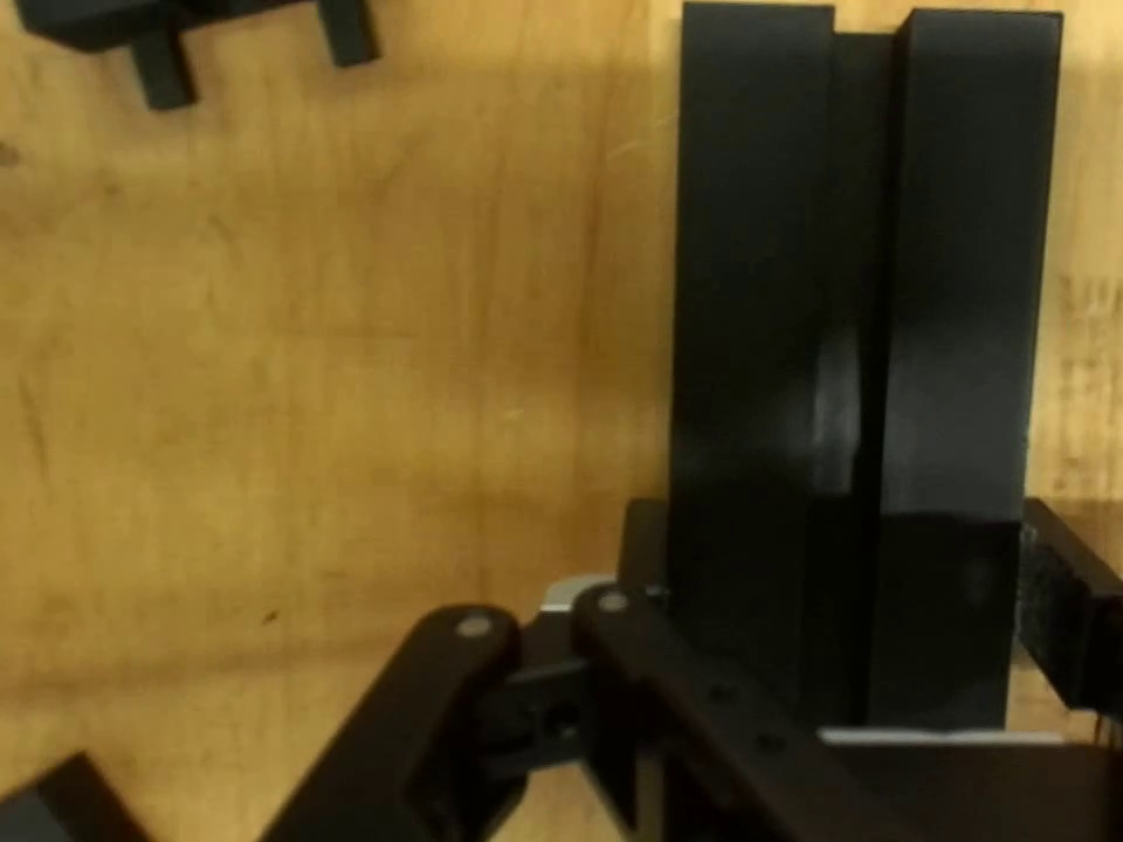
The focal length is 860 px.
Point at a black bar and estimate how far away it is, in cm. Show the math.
Position in the image: (978, 56)
Opposite edges: (888, 365), (1031, 372)
Size in the image = sqrt((1031 - 888)^2 + (372 - 365)^2) = 143 px
Actual size: about 2.4 cm
Depth = focal length * actual size / size in the image = 860 * 2.4 / 143 = 14.4 cm
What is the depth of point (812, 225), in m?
0.140
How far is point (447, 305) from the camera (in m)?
0.164
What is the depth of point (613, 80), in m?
0.158
